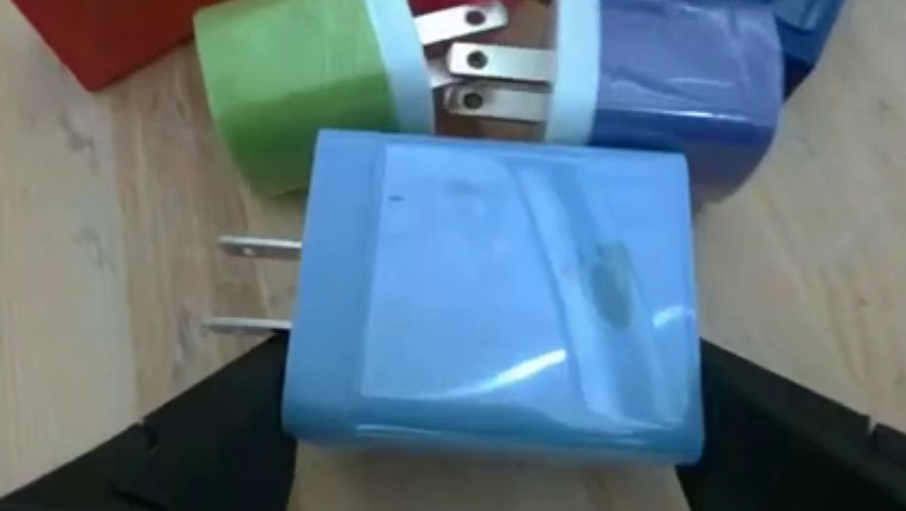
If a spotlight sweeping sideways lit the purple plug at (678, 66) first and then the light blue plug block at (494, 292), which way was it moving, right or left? left
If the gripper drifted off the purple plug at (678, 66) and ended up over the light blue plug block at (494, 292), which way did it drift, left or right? left
